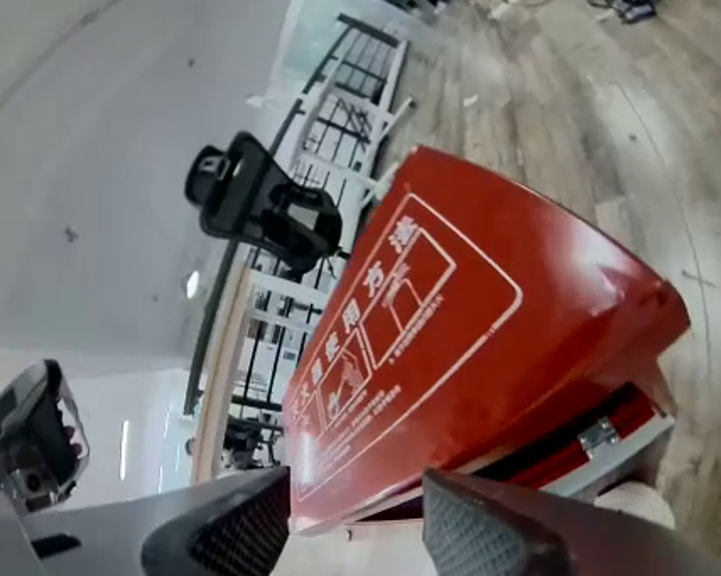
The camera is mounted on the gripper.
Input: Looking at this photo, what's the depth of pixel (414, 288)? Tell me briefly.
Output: Looks like 5.9 in.
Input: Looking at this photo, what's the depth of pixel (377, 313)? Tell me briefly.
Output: Looks like 7.0 in.
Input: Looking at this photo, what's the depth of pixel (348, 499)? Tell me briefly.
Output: Looks like 5.5 in.
